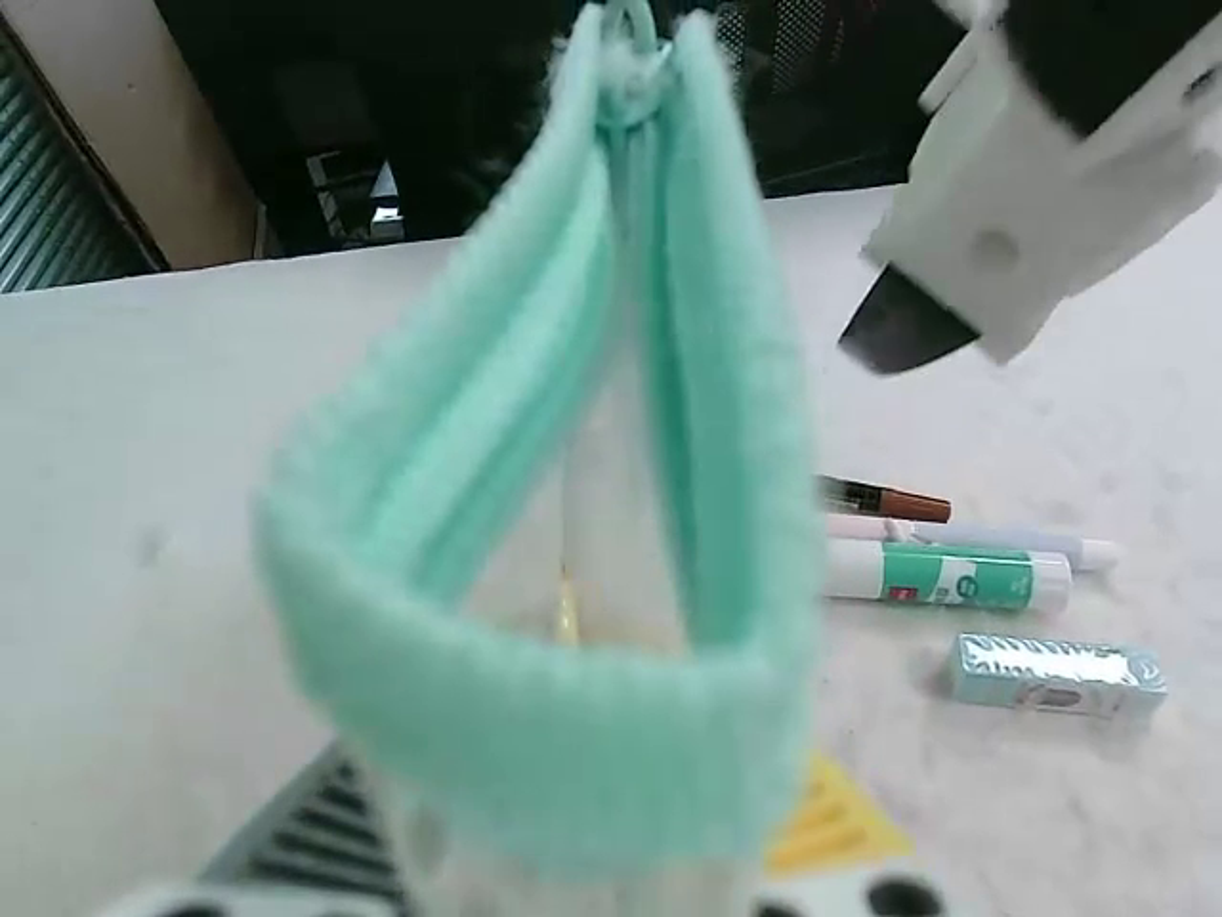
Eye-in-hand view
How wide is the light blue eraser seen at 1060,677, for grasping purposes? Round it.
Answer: about 2 centimetres
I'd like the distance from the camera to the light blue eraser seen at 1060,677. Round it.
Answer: about 26 centimetres
